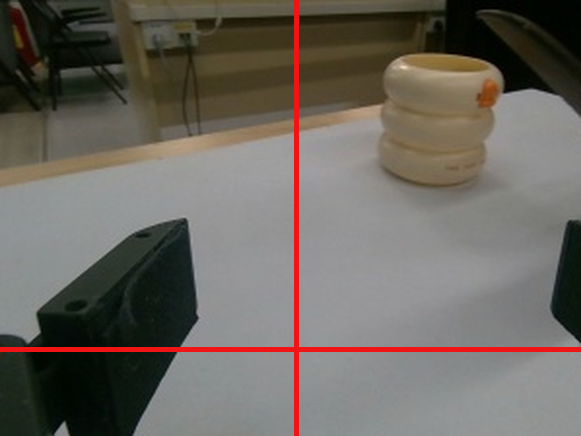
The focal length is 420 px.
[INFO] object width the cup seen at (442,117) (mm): 96
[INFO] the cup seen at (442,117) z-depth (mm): 352
